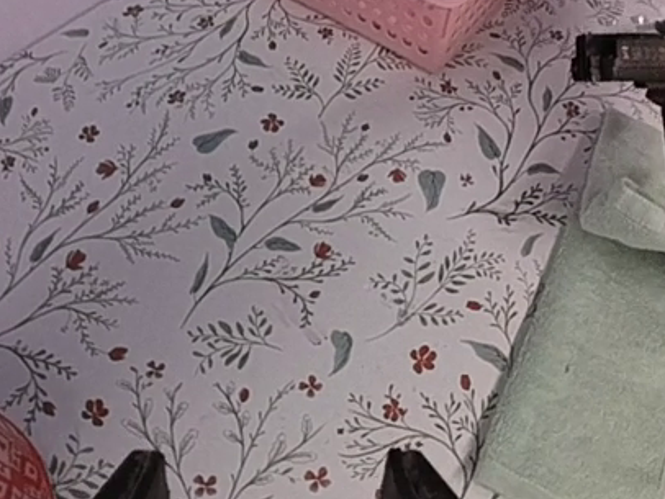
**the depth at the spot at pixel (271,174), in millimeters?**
roughly 382 millimeters

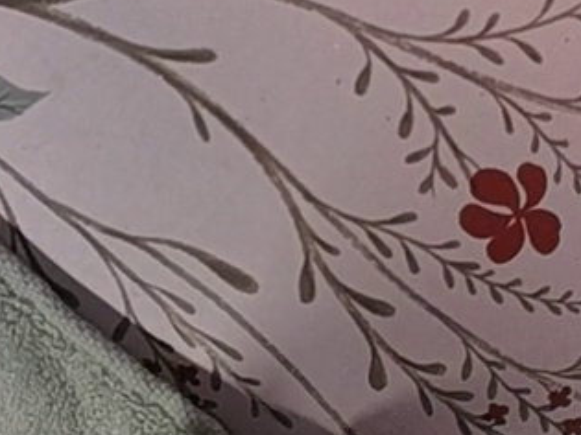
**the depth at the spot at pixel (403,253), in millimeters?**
roughly 88 millimeters

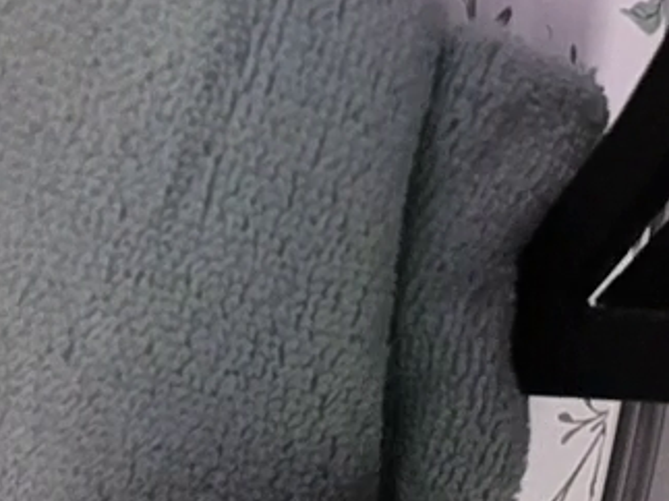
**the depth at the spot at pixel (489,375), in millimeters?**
roughly 89 millimeters

